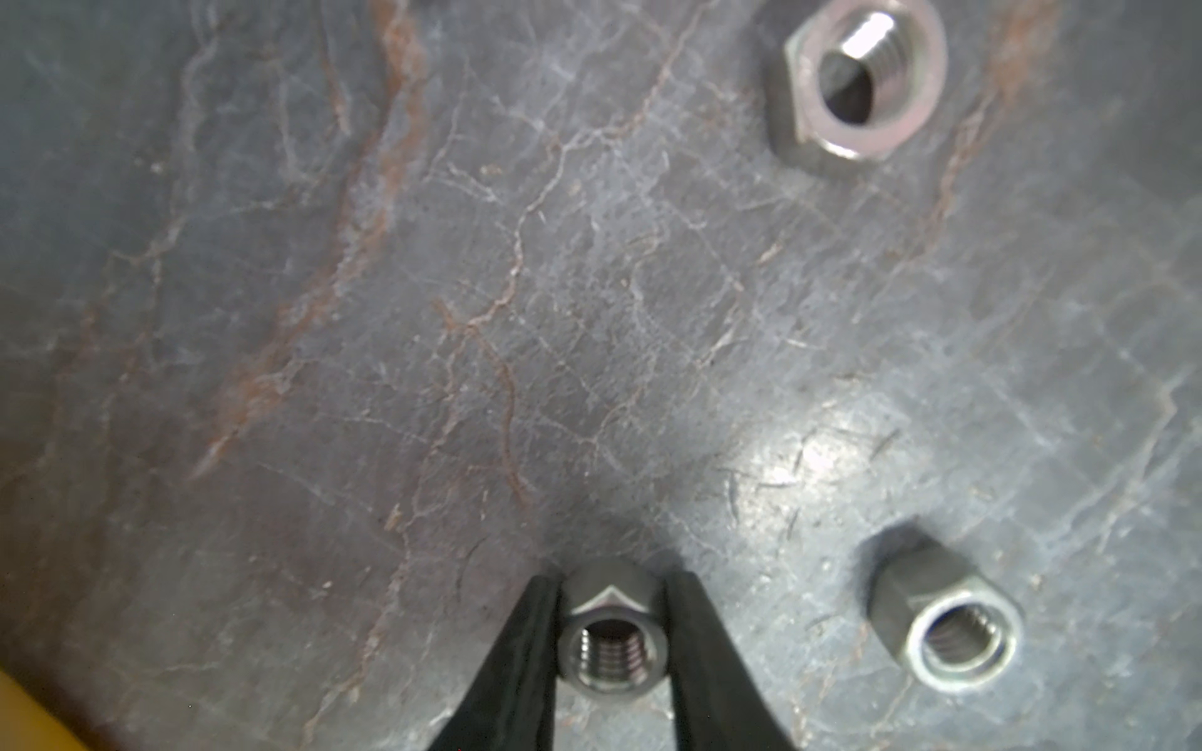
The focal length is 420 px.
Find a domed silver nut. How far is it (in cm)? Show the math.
Pixel: (945, 619)
Opposite edges: (903, 666), (981, 576)
Apparent size = √((981 - 903)² + (666 - 576)²) = 119 px
Real size ≈ 2.4 cm
Depth = focal length × real size / apparent size = 420 × 2.4 / 119 = 8.5 cm
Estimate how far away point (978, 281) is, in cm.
8.2
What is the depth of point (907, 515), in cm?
9.2
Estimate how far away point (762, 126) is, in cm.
7.7
